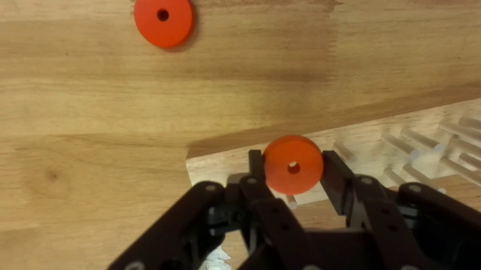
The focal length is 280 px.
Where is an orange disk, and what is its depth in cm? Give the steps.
Position in the image: (293, 179)
Endpoints: (270, 143), (313, 187)
Span in the image = √((313 - 270)² + (187 - 143)²) = 62 px
True span ≈ 3.6 cm
Depth = focal length · true span / span in the image = 280 · 3.6 / 62 = 16.3 cm
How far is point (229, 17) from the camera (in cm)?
17.7
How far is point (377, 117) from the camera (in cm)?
19.0
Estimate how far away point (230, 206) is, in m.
0.117
